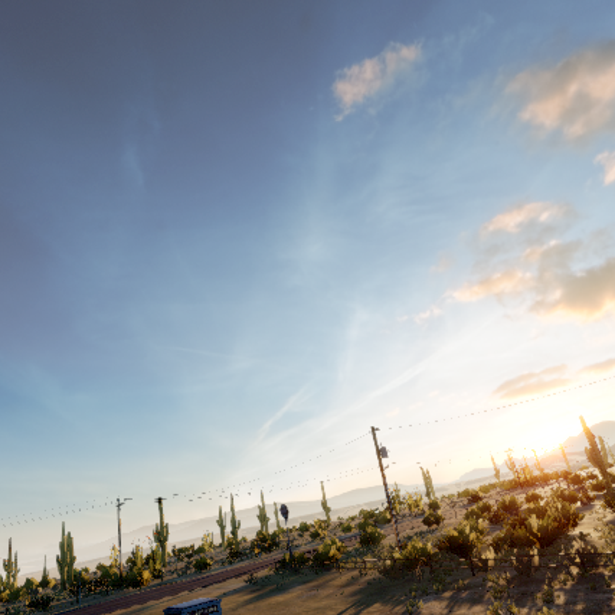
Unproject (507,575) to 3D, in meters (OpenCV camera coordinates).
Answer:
(8.42, 11.54, 18.61)

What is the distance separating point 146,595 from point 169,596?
3854mm

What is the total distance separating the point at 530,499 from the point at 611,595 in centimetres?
4121

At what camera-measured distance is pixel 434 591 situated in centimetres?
1933

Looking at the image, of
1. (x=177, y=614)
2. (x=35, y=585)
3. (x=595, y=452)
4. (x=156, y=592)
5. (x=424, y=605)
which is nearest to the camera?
(x=177, y=614)

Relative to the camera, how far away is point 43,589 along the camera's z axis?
6063 centimetres

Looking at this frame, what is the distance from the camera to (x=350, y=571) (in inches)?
1122

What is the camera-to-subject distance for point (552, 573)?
1880 centimetres

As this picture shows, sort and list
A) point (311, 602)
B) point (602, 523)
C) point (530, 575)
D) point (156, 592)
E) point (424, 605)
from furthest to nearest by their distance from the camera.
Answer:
1. point (156, 592)
2. point (602, 523)
3. point (311, 602)
4. point (530, 575)
5. point (424, 605)

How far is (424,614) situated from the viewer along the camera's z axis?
16.0 metres

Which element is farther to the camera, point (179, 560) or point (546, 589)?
point (179, 560)

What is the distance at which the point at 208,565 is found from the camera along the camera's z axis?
44.6 m

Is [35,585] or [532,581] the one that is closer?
[532,581]

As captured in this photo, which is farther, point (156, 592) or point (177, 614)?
point (156, 592)

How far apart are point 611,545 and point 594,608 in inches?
401

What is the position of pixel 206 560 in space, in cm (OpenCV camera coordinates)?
(-1045, 2668, 4484)

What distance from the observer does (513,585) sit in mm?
18085

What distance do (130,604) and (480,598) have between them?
24889 mm

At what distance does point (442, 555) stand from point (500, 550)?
3.80m

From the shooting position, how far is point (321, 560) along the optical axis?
3108cm

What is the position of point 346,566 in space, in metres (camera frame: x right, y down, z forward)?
(2.55, 17.63, 29.16)

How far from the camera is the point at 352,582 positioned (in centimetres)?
2445

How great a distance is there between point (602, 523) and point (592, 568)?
12.8 meters
